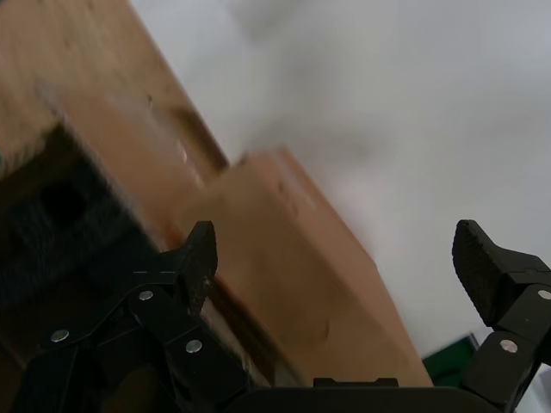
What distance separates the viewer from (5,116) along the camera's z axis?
0.407 m

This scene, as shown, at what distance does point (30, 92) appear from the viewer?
40.0cm

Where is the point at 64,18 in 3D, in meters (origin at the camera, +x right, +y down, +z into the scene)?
(-0.205, -0.184, 0.382)

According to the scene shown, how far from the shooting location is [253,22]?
375 millimetres

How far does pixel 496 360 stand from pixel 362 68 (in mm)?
353

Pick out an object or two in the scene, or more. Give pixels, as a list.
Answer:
- small box [300,257]

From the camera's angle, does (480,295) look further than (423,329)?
No

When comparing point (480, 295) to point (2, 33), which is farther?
point (2, 33)

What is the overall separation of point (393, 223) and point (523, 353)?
0.345 m

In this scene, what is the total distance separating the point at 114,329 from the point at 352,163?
33.4cm

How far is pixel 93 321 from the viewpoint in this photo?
0.101m

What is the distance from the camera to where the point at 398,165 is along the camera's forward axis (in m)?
0.398

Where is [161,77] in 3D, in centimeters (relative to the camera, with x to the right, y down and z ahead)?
(-11.6, -13.2, 39.5)

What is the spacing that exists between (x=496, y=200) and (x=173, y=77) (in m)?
0.372

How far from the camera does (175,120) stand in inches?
15.76

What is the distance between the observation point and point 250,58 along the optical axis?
15.11 inches

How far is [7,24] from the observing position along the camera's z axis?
0.384 m
